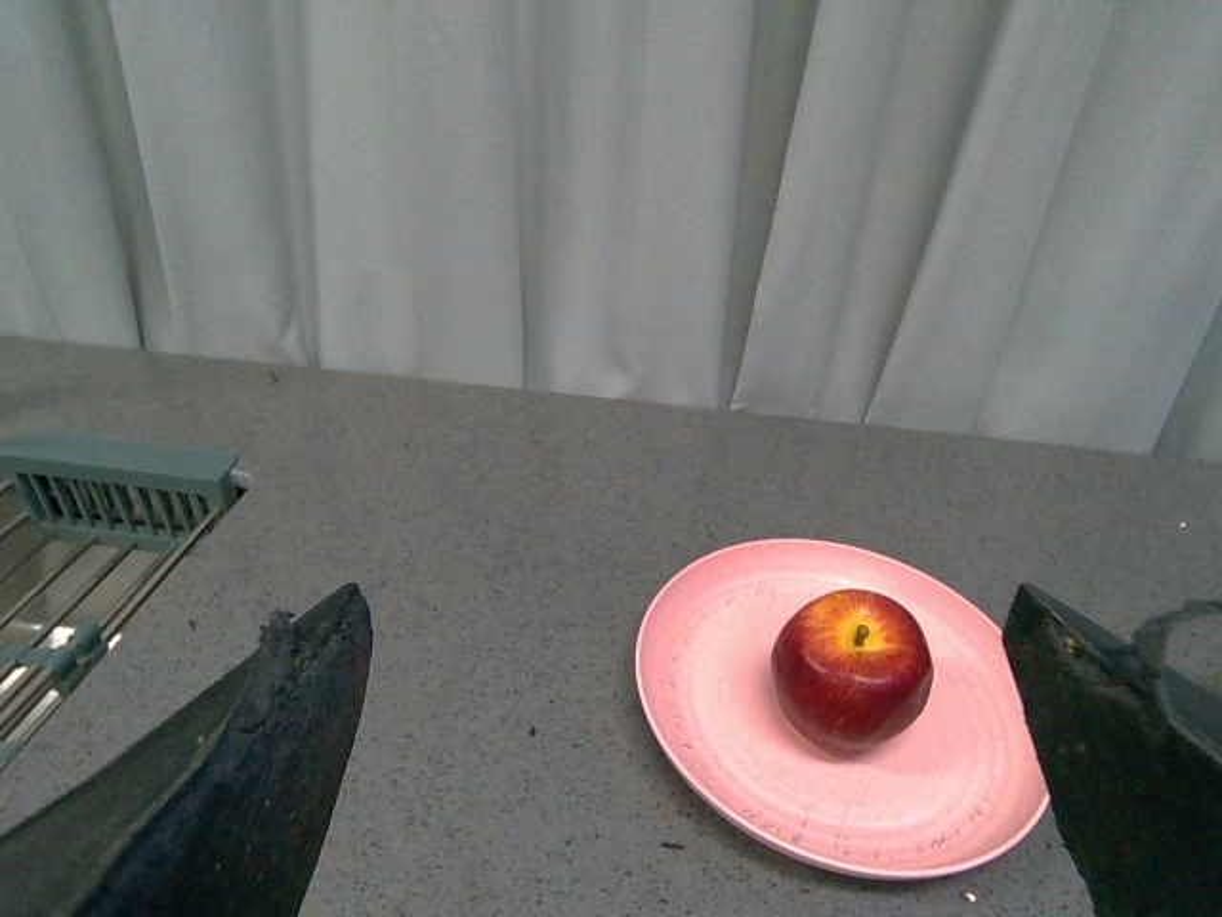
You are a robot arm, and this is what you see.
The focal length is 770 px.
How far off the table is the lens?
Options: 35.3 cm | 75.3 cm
35.3 cm
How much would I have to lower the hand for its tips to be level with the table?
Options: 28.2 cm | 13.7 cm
28.2 cm
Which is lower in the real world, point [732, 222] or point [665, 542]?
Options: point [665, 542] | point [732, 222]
point [665, 542]
